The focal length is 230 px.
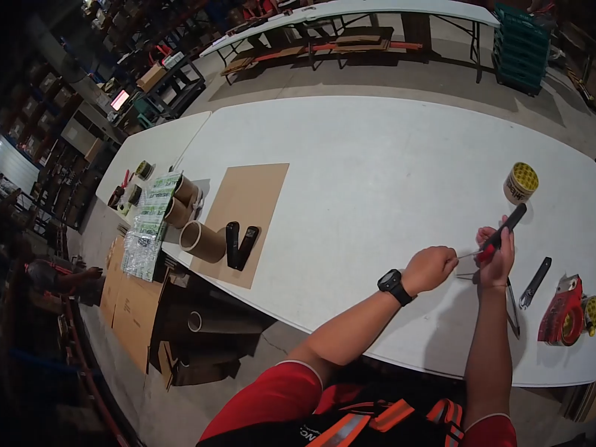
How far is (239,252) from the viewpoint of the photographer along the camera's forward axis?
588 mm

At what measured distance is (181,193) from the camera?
0.69 metres

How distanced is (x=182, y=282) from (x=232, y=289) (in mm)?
1496

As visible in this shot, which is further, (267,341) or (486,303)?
(267,341)

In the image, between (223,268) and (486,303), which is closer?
(486,303)

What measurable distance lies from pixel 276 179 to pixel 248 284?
1.016 ft

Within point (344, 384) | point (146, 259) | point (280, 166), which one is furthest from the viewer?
point (146, 259)

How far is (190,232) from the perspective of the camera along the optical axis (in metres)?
0.57

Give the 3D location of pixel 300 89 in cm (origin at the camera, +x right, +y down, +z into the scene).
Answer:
(0.2, -153.9, 230.0)

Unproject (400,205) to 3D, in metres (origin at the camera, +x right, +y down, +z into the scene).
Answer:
(0.231, -0.041, 0.479)

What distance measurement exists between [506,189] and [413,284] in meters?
0.36

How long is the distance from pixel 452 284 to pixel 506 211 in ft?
0.78

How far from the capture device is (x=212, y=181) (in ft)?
2.59

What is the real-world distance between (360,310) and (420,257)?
144mm

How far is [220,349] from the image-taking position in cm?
115.4

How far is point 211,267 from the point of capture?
2.047ft

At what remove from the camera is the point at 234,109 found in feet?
3.14

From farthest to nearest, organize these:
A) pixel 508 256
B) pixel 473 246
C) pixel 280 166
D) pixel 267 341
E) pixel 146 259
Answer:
pixel 267 341, pixel 146 259, pixel 280 166, pixel 473 246, pixel 508 256

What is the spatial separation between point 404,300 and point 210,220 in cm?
59.1

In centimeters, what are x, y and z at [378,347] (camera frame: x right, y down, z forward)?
(15.5, 24.5, 38.2)

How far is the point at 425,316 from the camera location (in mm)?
367

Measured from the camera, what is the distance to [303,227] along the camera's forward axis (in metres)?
0.55
